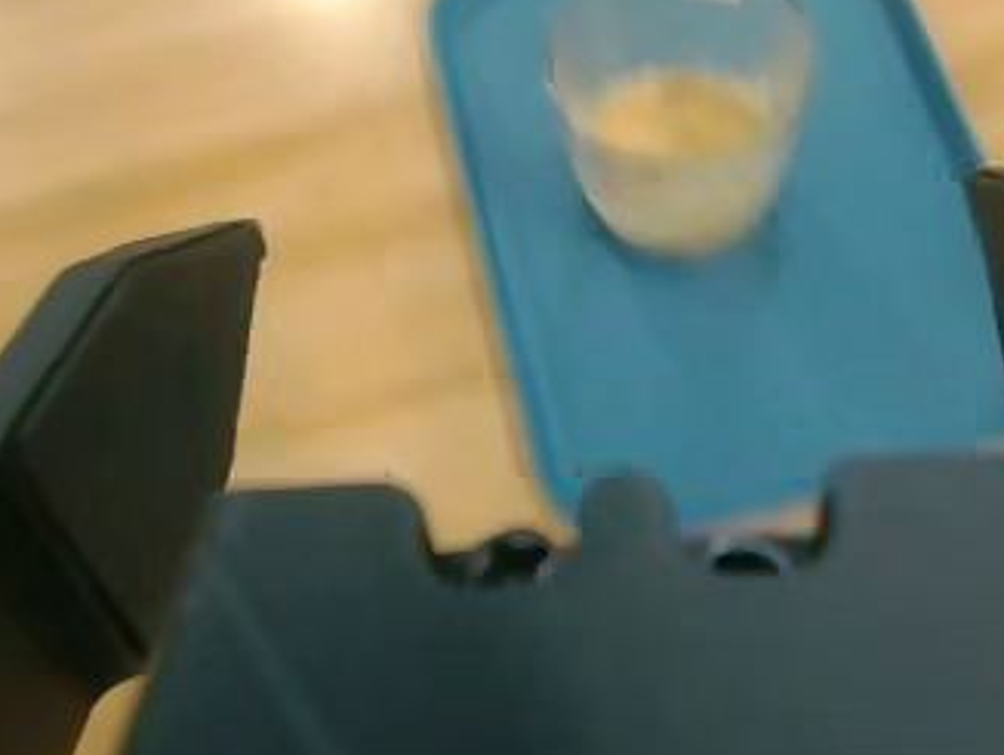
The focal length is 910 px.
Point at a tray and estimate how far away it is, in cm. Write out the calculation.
Location: (839, 337)
Opposite edges: (483, 261), (970, 139)
Apparent size = sqrt((970 - 483)^2 + (261 - 139)^2) = 502 px
Physical size: about 17.1 cm
Distance from the camera = focal length * physical size / apparent size = 910 * 17.1 / 502 = 31.0 cm
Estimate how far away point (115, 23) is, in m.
0.366
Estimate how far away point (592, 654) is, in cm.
4.8
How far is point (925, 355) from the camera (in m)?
0.293
